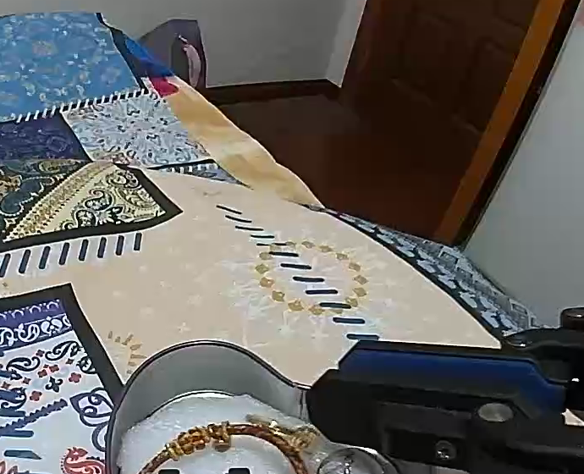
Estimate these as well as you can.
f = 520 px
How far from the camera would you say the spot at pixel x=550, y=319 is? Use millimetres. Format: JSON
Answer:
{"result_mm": 1136}
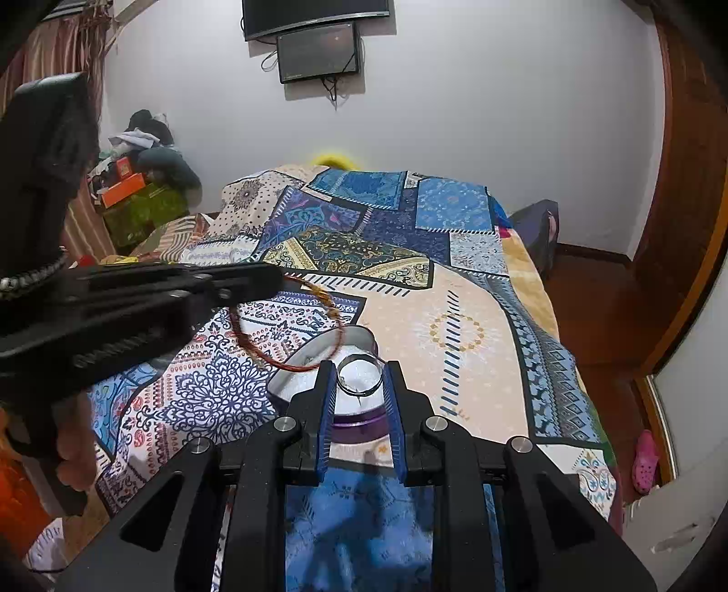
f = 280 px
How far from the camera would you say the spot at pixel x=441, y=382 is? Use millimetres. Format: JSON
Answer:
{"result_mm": 216}
